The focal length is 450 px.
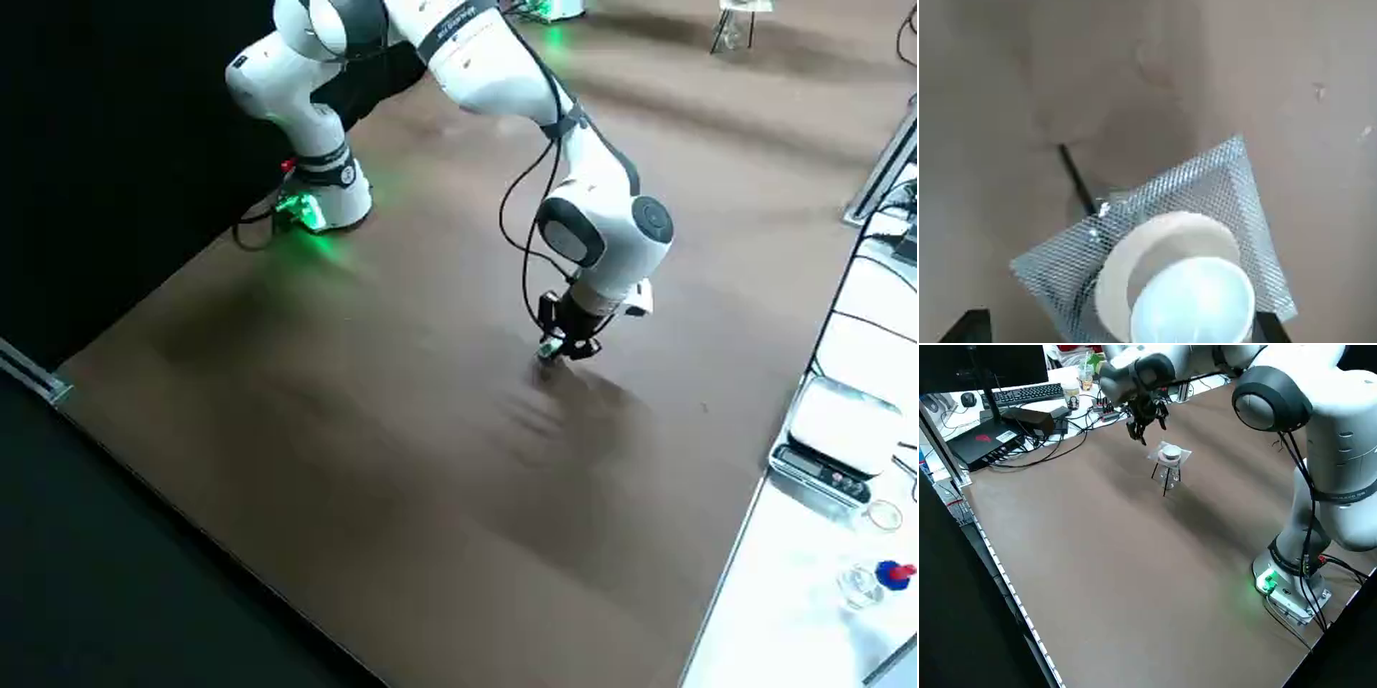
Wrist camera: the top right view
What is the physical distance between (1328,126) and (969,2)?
31.0 cm

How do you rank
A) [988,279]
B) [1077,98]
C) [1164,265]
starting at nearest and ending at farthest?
[1164,265]
[1077,98]
[988,279]

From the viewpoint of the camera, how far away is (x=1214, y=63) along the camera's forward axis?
0.346 metres

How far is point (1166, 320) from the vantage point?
217mm

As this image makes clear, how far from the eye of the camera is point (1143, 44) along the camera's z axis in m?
0.324

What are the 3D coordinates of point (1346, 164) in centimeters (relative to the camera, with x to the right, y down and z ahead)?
(19.0, -0.7, 42.5)

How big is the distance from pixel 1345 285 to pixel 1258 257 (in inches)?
11.33

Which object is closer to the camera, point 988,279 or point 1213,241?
point 1213,241

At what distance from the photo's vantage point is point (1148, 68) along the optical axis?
1.085 ft

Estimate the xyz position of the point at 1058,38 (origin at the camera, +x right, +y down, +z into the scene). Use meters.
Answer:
(-0.061, -0.091, 0.303)

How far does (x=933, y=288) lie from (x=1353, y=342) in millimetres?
457

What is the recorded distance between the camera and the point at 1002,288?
13.72 inches

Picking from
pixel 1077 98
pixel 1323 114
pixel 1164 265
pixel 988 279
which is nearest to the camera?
pixel 1164 265

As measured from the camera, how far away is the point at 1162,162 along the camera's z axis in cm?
35.9

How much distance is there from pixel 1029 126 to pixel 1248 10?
0.615 feet

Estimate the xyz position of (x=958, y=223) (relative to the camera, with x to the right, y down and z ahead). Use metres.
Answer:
(-0.137, 0.037, 0.321)

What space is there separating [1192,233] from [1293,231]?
24.1 cm

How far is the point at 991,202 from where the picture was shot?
324 millimetres

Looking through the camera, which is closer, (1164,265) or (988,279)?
(1164,265)

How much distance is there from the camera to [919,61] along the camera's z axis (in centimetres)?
28.0

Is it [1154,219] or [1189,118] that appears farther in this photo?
[1189,118]

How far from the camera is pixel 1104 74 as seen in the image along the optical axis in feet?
1.055

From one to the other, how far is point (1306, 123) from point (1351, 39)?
80mm
